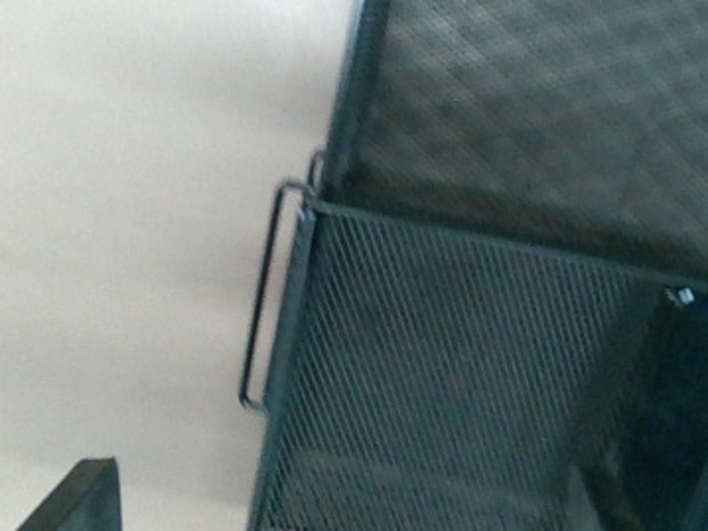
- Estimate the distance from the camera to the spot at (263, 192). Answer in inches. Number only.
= 16.0
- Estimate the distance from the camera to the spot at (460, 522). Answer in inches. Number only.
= 12.6
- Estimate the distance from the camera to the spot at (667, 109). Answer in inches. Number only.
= 14.8
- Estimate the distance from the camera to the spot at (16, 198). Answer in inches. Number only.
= 16.3
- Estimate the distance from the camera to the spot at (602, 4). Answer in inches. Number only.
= 14.2
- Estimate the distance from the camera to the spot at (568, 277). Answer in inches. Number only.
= 10.6
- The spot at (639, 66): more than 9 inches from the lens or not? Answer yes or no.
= yes
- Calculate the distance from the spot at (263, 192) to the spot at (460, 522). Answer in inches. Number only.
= 7.5
